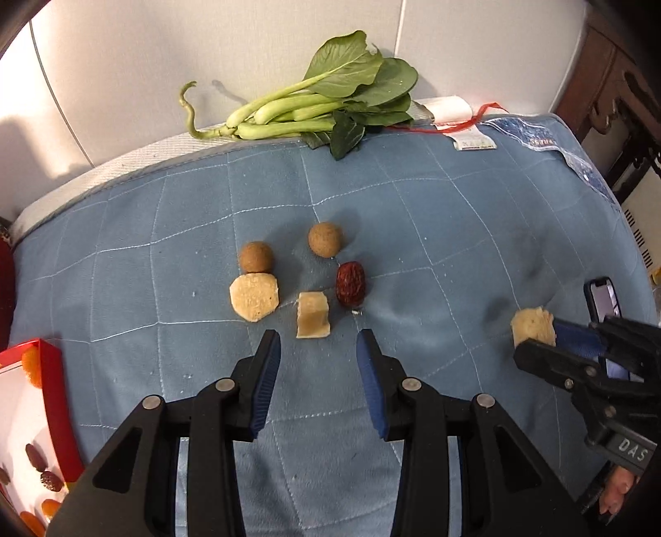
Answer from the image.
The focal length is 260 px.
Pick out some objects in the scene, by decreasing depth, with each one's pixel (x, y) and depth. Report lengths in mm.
- green leafy vegetable: [346, 134]; 190 mm
- brown round ball: [325, 238]; 155 mm
- dried red date: [350, 288]; 148 mm
- brown round ball: [257, 257]; 147 mm

